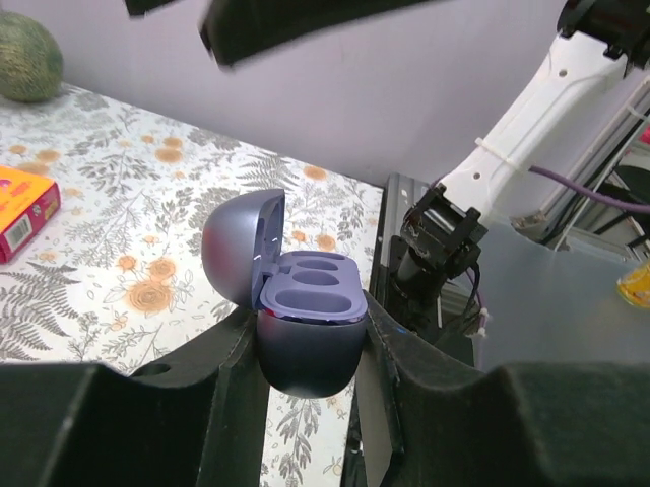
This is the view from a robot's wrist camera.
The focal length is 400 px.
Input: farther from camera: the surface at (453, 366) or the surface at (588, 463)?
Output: the surface at (453, 366)
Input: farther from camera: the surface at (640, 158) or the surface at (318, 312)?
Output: the surface at (640, 158)
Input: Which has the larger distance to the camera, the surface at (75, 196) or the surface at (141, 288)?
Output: the surface at (75, 196)
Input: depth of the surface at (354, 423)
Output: about 15.0 in
